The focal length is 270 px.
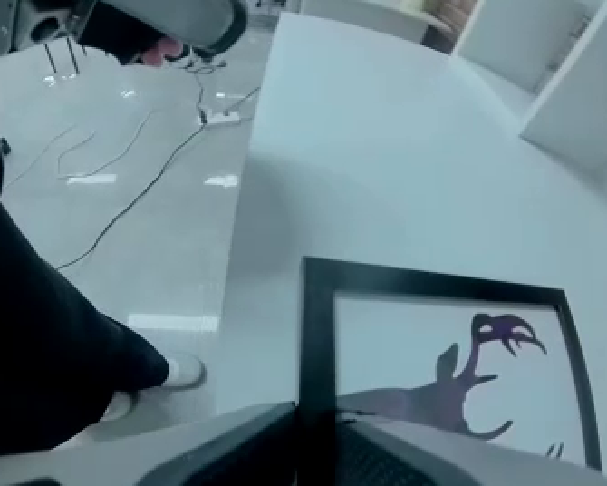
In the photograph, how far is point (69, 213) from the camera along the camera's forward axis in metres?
1.082

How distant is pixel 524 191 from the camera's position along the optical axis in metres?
0.245

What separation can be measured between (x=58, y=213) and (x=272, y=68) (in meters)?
1.381

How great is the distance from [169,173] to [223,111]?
591mm

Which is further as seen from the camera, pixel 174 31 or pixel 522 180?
pixel 522 180

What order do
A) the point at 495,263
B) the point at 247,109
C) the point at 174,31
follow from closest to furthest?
the point at 174,31 → the point at 495,263 → the point at 247,109

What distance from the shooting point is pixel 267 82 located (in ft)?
0.889

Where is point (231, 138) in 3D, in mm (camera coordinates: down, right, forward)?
(-575, -397, 1451)

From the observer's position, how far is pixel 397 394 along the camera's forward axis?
0.122m

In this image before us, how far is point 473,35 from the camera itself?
1.429 feet

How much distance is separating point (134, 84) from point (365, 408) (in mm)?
2363

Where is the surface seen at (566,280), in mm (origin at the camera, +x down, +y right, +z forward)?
(28, 232, 184)

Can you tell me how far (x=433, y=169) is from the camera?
22.8 centimetres

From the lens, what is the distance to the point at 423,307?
0.145 m

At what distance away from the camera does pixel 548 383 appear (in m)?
0.125

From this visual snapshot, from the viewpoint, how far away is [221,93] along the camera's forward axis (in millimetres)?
1700

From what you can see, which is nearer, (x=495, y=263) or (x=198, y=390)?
(x=495, y=263)

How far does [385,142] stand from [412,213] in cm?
8.4

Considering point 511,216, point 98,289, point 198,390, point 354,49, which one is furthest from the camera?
point 98,289

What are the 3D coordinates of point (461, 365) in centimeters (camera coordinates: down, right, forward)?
(6.8, 8.9, 13.1)

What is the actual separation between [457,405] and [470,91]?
46.7cm

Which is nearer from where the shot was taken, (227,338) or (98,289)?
(227,338)

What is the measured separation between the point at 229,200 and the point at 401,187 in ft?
3.588
